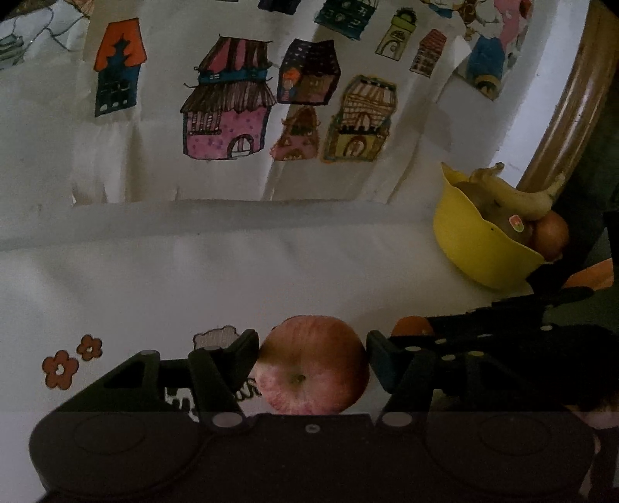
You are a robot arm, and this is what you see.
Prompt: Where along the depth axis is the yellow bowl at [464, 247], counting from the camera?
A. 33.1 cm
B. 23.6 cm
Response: A

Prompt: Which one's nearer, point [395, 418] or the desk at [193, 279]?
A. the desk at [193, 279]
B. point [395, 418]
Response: B

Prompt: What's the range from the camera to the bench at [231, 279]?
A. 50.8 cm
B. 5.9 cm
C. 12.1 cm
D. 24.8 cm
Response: D

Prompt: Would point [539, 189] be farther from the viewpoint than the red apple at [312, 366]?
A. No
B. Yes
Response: B

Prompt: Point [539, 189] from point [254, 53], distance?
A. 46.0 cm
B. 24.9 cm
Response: A

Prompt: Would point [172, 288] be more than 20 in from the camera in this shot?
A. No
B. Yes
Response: A

